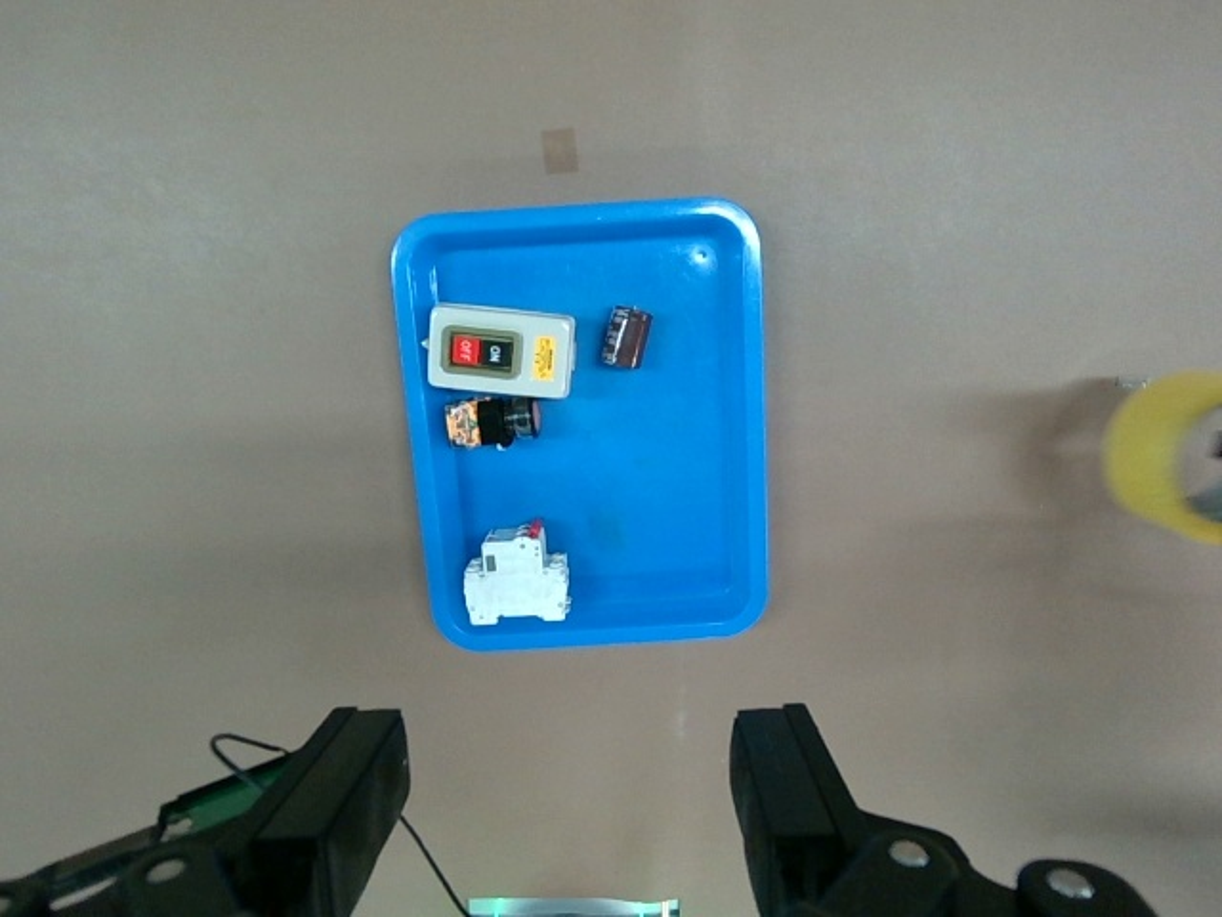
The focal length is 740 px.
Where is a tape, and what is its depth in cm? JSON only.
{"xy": [1156, 419], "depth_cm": 48.7}
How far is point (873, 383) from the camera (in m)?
0.572
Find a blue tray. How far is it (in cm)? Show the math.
Pixel: (642, 472)
Opposite edges: (572, 207), (599, 642)
Span in pixels = √((599 − 572)² + (642 − 207)²) = 436 px
Physical span ≈ 32.8 cm
Distance = focal length × physical span ÷ span in pixels = 740 × 32.8 ÷ 436 = 55.7 cm
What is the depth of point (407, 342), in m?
0.533
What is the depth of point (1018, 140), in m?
0.534
